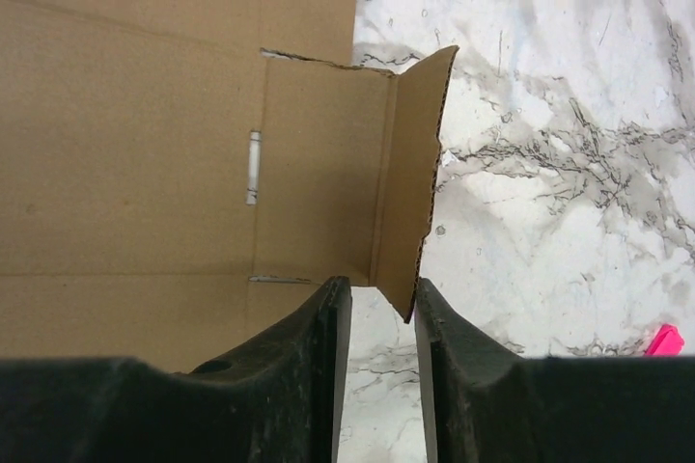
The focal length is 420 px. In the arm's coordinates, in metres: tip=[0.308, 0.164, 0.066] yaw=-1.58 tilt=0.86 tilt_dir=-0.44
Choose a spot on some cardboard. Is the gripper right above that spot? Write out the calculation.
Cardboard: pixel (136, 259)
Where the gripper would land: (337, 264)
Error right in the image: about -0.080 m
Error up in the image: about 0.009 m
Image right, in the arm's axes = (cos(yaw), sin(yaw)) = (cos(-1.58), sin(-1.58)) = (-0.009, -1.000)
Image up, in the arm's axes = (-sin(yaw), cos(yaw)) = (1.000, -0.009)
Move = error right * image right + error up * image up = -0.080 * (-0.009, -1.000) + 0.009 * (1.000, -0.009) = (0.010, 0.080) m
Target = tip + move = (0.308, 0.164) + (0.010, 0.080) = (0.318, 0.244) m
Distance to move = sqrt(0.010^2 + 0.080^2) = 0.081 m
Lined up (within 0.02 m)? 0.081 >= 0.02, so no
